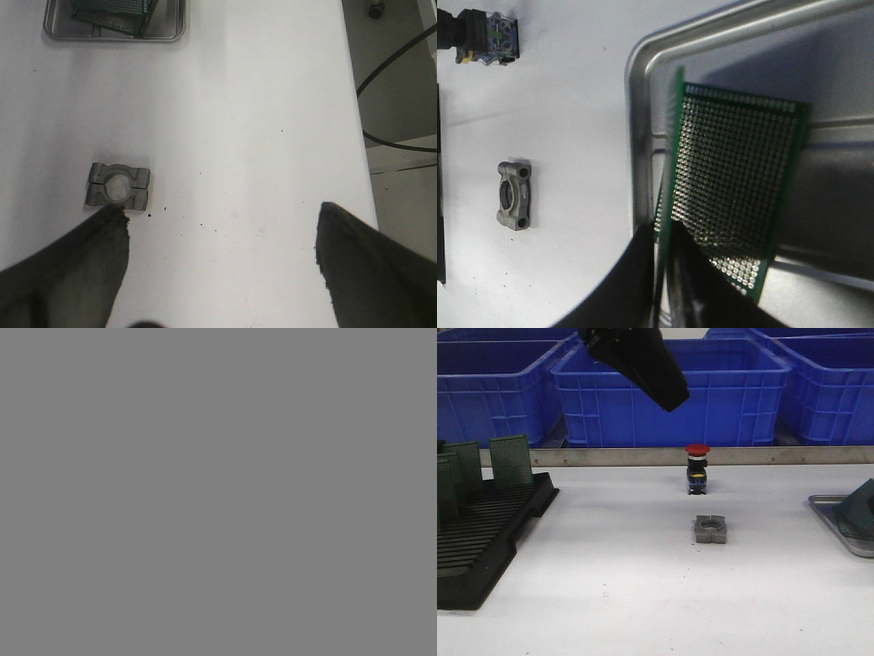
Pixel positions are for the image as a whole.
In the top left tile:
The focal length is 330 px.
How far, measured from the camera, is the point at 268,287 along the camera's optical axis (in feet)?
0.966

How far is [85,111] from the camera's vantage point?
0.335 m

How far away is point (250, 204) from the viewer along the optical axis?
0.315 meters

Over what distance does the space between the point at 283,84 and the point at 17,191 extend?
0.278 m

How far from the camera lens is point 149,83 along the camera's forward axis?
0.347 meters

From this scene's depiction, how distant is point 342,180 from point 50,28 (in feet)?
1.102

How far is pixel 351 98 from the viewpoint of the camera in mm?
351

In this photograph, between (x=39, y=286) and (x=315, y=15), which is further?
(x=315, y=15)

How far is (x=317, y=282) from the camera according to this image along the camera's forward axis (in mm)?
297

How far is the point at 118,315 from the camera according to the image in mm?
283

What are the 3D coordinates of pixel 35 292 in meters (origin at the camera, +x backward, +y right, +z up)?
(-0.064, -0.035, -0.027)

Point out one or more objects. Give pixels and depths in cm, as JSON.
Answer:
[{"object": "tray", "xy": [62, 33], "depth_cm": 35.7}]

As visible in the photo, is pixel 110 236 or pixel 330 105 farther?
pixel 330 105

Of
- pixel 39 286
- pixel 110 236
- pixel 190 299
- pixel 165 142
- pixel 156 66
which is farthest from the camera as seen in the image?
pixel 156 66

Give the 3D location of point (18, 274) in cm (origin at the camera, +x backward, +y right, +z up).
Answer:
(-7.0, -4.1, -2.6)

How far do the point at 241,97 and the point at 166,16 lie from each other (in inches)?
4.89

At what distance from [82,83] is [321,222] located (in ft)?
0.998

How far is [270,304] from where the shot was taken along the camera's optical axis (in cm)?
29.1
